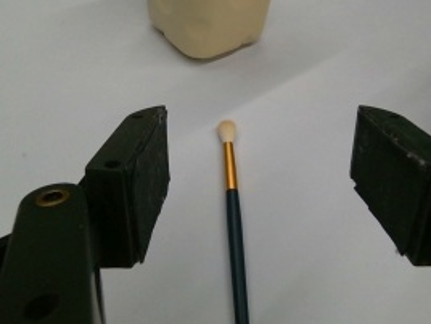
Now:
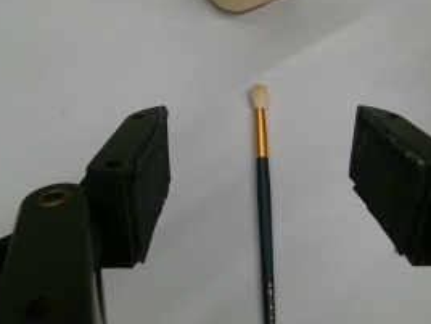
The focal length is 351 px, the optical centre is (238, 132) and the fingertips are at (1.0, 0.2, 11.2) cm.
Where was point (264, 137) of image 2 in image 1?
[233, 170]
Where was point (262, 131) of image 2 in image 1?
[231, 164]
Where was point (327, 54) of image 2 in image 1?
[294, 92]
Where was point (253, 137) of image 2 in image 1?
[222, 171]
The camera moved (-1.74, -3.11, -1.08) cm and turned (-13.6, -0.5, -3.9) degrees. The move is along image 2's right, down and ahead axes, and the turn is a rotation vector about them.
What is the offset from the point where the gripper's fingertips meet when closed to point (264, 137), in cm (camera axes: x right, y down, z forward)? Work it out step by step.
In image 1: (233, 170)
Lens distortion: small
With the camera's turn undone = (233, 170) rotated by (13.6, 0.5, 3.9) degrees = (236, 86)
Disparity in y = 86 - 137 = -51 px
Pixels from centre = 86 - 132 = -46 px
Depth = (focal length × move down - pixels from centre × move ahead) / disparity = (351 × (-3.11) - (-46) × (-1.08)) / (-51) = (-1091.61 - 49.68) / (-51) = -1141.29 / (-51) = 22.4 cm
Right of the camera = (x - centre x) × depth / focal length = (264 - 238) × 22.4 / 351 = 1.7 cm
Down from the camera = (y - centre y) × depth / focal length = (137 - 132) × 22.4 / 351 = 0.3 cm
From the fingertips = (right, down, depth) - fingertips = (1.7, 0.3, 22.4) - (1.0, 0.2, 11.2) = (0.7, 0.1, 11.2) cm
If I closed now, would that point be between the fingertips? no
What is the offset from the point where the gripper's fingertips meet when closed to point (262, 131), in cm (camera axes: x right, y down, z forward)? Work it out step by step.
In image 1: (231, 164)
Lens distortion: small
With the camera's turn undone = (231, 164) rotated by (13.6, 0.5, 3.9) degrees = (235, 80)
Disparity in y = 80 - 131 = -51 px
Pixels from centre = 80 - 132 = -52 px
Depth = (focal length × move down - pixels from centre × move ahead) / disparity = (351 × (-3.11) - (-52) × (-1.08)) / (-51) = (-1091.61 - 56.16) / (-51) = -1147.77 / (-51) = 22.5 cm
Right of the camera = (x - centre x) × depth / focal length = (262 - 238) × 22.5 / 351 = 1.5 cm
Down from the camera = (y - centre y) × depth / focal length = (131 - 132) × 22.5 / 351 = -0.1 cm
From the fingertips = (right, down, depth) - fingertips = (1.5, -0.1, 22.5) - (1.0, 0.2, 11.2) = (0.5, -0.3, 11.3) cm
If I closed now, would that point be between the fingertips? no
